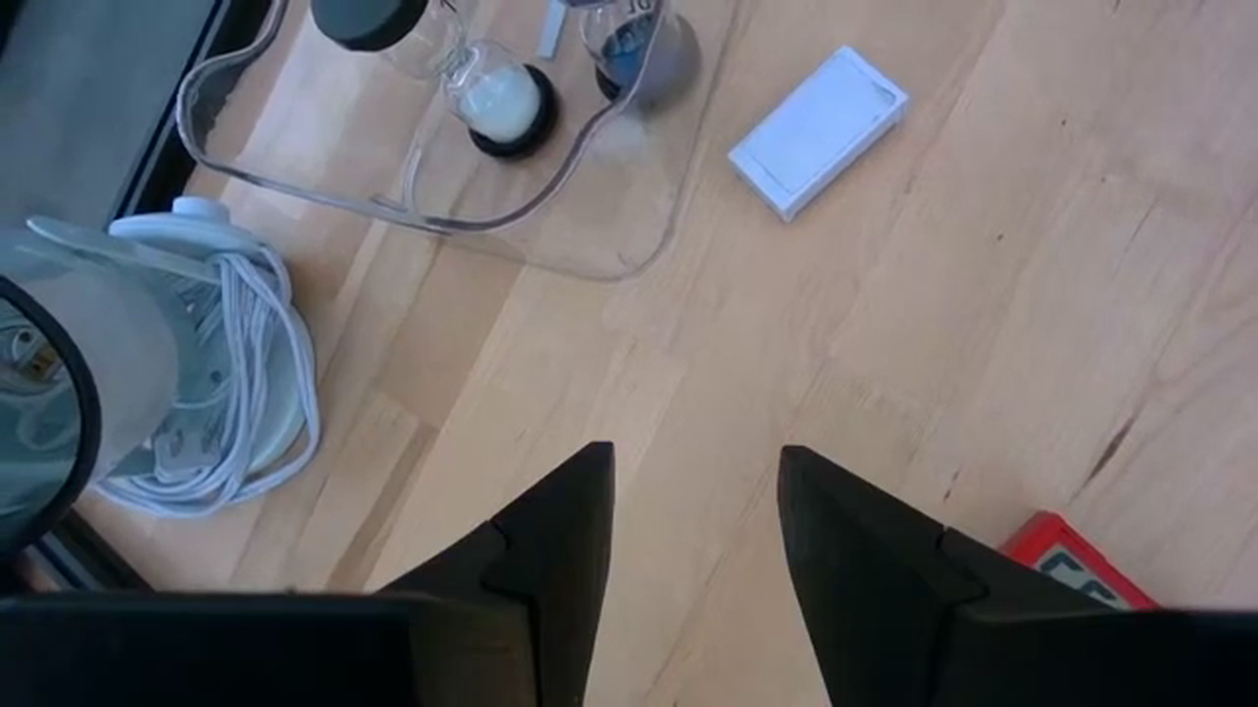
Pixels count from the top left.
How wide must the gripper open to fit around the small white block at (846, 107)?
Answer: approx. 1.4 inches
how long is the thing, the small white block at (846, 107)
Answer: approx. 2.5 inches
